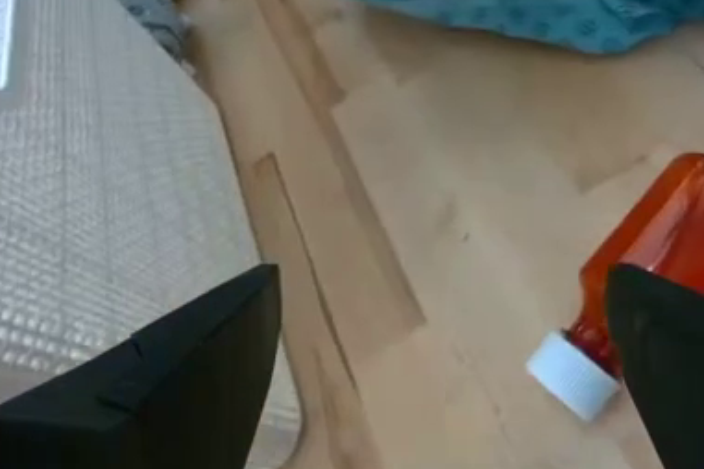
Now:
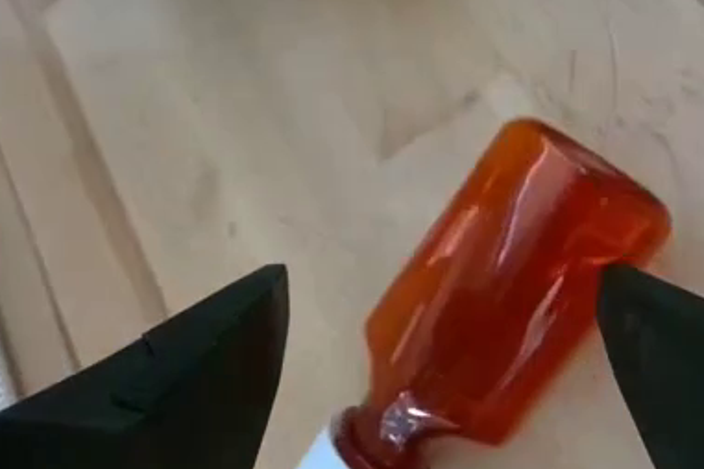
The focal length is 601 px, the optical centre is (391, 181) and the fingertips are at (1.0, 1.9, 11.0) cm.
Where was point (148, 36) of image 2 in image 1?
[411, 122]
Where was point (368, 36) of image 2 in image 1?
[571, 124]
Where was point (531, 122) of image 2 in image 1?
[690, 154]
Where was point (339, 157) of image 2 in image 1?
[548, 192]
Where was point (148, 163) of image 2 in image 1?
[404, 197]
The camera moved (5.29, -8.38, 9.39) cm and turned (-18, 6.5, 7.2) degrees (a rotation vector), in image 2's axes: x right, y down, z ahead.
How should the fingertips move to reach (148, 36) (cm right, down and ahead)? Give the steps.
Same point in image 1: (411, 122)
Lens distortion: small
With the camera's turn undone = (411, 122) rotated by (18, -6.5, -7.2) degrees = (320, -80)
Parallax in x = 320 - 148 = 172 px
Pixels from centre = 320 - 391 = -71 px
Depth = (focal length × move right - pixels from centre × move ahead) / parallax = (601 × 5.29 - (-71) × 9.39) / 172 = (3179.29 - (-666.69)) / 172 = 3845.98 / 172 = 22.4 cm
Right of the camera = (x - centre x) × depth / focal length = (148 - 391) × 22.4 / 601 = -9.1 cm
Down from the camera = (y - centre y) × depth / focal length = (36 - 181) × 22.4 / 601 = -5.4 cm
Offset = (right, down, depth) - fingertips = (-9.1, -5.4, 22.4) - (1.0, 1.9, 11.0) = (-10.1, -7.3, 11.4) cm
Between the fingers? no
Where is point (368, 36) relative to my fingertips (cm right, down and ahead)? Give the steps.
Same point in image 1: (571, 124)
Lens distortion: small
With the camera's turn undone = (571, 124) rotated by (18, -6.5, -7.2) degrees = (490, -95)
Parallax in y = -95 - 36 = -131 px
Pixels from centre = -95 - 181 = -276 px
Depth = (focal length × move down - pixels from centre × move ahead) / parallax = (601 × (-8.38) - (-276) × 9.39) / (-131) = (-5036.38 - (-2591.64)) / (-131) = -2444.74 / (-131) = 18.7 cm
Right of the camera = (x - centre x) × depth / focal length = (368 - 391) × 18.7 / 601 = -0.7 cm
Down from the camera = (y - centre y) × depth / focal length = (36 - 181) × 18.7 / 601 = -4.5 cm
Offset = (right, down, depth) - fingertips = (-0.7, -4.5, 18.7) - (1.0, 1.9, 11.0) = (-1.7, -6.4, 7.7) cm
Between the fingers? no
